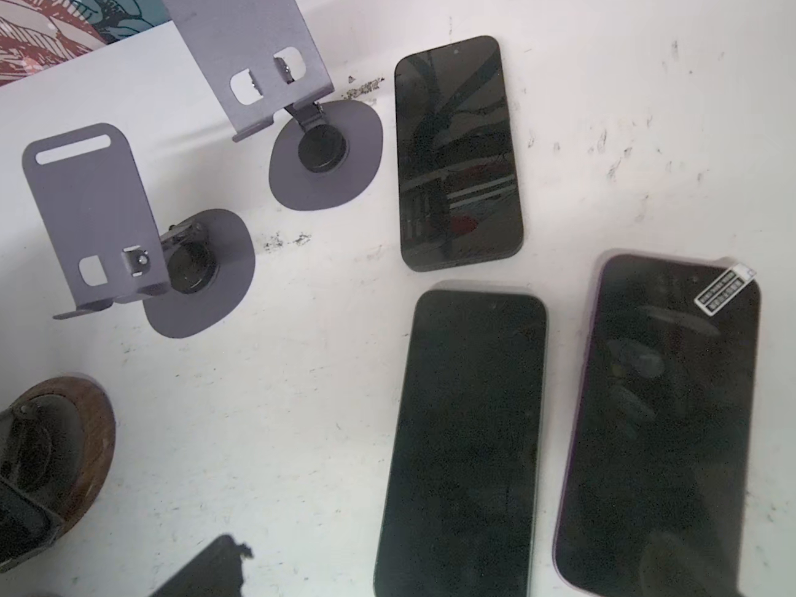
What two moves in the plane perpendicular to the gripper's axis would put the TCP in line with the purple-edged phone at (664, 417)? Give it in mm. 100 to the right / 34 down
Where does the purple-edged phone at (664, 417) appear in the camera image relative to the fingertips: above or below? Above.
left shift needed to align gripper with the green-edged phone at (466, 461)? No.
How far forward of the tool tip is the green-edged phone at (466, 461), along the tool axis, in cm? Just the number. 8.7
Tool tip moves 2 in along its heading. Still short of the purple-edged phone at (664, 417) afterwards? Yes.
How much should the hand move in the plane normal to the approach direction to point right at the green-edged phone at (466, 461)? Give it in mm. 11 to the right / 58 down
